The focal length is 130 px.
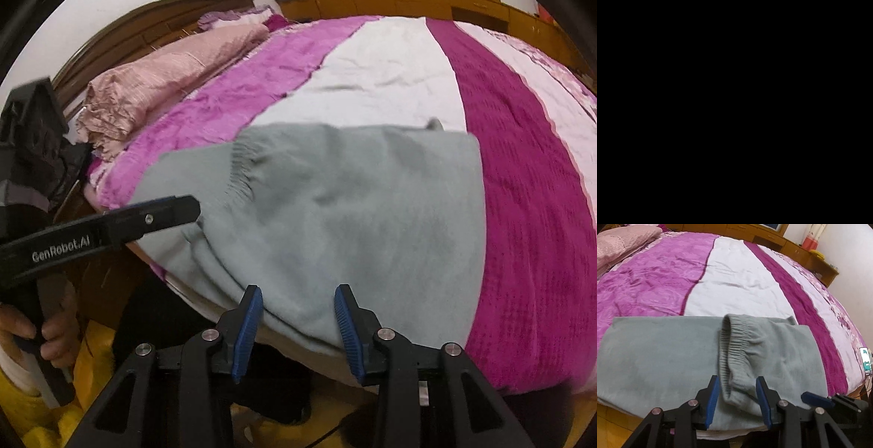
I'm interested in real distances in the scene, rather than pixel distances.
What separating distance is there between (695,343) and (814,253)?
8.479 ft

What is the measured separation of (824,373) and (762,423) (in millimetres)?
162

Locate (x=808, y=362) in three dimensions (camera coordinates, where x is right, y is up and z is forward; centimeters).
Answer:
(13.7, -4.7, 19.7)

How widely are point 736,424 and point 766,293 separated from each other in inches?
13.89

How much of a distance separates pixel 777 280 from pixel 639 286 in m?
0.502

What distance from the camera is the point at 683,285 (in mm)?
281

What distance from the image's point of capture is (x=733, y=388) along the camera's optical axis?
5.15 inches

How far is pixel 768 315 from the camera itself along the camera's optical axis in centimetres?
28.8

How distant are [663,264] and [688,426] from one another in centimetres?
48.7

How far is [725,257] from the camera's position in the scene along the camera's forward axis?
0.498 m

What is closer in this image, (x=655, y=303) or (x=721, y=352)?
(x=721, y=352)

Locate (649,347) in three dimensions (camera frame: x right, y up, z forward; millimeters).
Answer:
(-120, -13, 145)

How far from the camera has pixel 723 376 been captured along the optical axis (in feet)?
0.495

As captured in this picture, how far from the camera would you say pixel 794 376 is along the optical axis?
176 mm

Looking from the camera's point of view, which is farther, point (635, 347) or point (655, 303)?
point (655, 303)

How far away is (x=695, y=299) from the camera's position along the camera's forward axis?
0.251m

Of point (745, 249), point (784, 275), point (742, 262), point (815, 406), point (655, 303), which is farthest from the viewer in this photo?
point (745, 249)

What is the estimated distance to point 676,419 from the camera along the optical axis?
0.054 metres

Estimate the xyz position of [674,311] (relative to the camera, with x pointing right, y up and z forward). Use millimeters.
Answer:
(-111, 48, 208)

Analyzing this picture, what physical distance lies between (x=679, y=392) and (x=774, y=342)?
15.6 centimetres

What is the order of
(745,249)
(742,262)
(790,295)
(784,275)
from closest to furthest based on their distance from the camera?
(790,295), (742,262), (784,275), (745,249)

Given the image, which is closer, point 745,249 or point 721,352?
point 721,352

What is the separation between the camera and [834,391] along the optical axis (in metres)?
0.211
